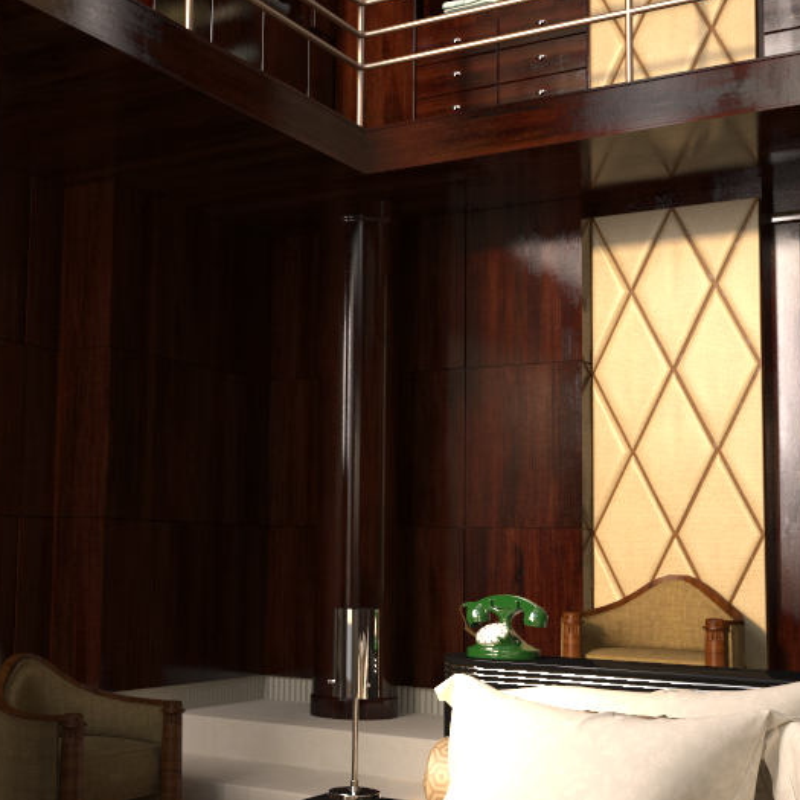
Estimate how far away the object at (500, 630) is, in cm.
287.6
